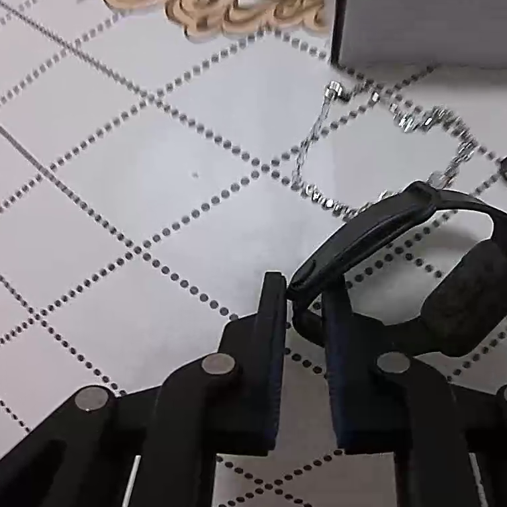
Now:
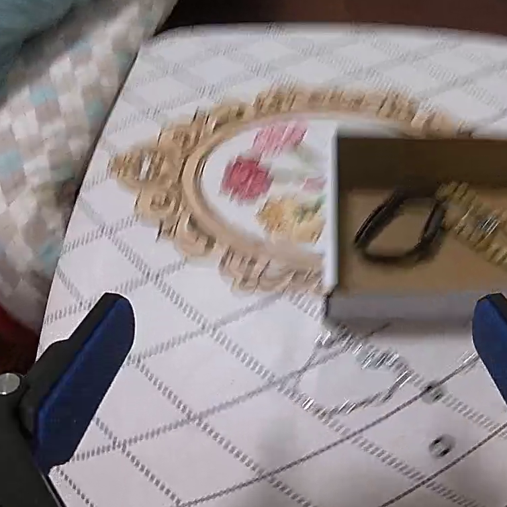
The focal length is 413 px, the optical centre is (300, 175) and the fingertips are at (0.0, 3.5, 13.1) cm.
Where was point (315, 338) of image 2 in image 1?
[324, 87]
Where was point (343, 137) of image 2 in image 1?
out of view
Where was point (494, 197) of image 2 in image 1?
out of view
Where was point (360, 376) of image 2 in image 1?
[401, 143]
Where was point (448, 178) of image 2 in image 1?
out of view
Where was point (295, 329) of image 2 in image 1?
[289, 78]
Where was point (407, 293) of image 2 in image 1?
out of view
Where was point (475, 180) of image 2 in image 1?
out of view
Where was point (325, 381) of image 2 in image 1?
[346, 155]
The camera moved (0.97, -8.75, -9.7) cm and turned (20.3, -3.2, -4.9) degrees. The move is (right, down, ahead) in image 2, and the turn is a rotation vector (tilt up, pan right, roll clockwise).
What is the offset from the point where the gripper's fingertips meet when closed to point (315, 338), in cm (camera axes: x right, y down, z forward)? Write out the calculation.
Same point in image 1: (324, 87)
Lens distortion: too large to triangulate
Estimated depth: about 27.6 cm
Right of the camera: about 1.1 cm
Down from the camera: about 11.5 cm
Offset = (right, down, depth) - fingertips = (1.1, 11.5, 27.6) - (0.0, 3.5, 13.1) = (1.1, 8.0, 14.5) cm
Between the fingers? no
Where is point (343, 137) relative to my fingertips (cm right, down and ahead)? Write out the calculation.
Same point in image 1: out of view, so can't triangulate
Estimated depth: about 29.6 cm
Right of the camera = (x - centre x) * depth / focal length = (343 - 300) * 29.6 / 413 = 3.1 cm
Down from the camera = (y - centre y) * depth / focal length = (137 - 175) * 29.6 / 413 = -2.7 cm
Offset = (right, down, depth) - fingertips = (3.1, -2.7, 29.6) - (0.0, 3.5, 13.1) = (3.1, -6.2, 16.5) cm
Between the fingers? no
